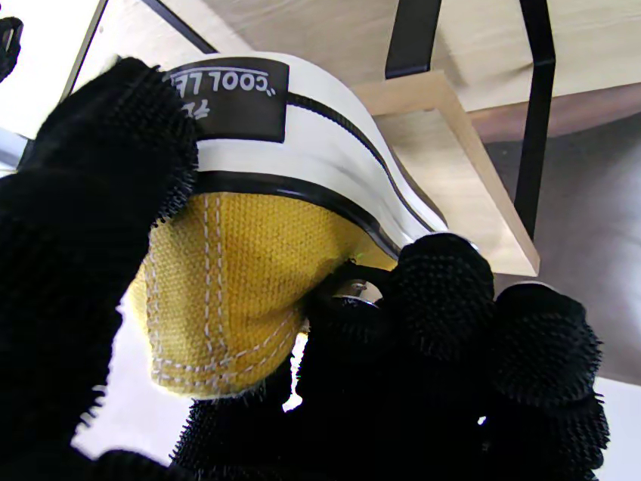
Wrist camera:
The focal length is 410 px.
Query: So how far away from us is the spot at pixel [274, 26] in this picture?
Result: around 34.9 centimeters
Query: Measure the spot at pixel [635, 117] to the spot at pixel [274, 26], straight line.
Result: around 28.7 centimeters
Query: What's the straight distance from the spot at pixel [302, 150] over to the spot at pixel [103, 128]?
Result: around 4.2 centimeters
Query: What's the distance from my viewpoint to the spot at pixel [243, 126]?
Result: around 8.9 centimeters
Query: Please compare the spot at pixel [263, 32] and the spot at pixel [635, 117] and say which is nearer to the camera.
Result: the spot at pixel [635, 117]
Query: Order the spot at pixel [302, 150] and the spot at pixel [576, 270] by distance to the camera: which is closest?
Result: the spot at pixel [302, 150]
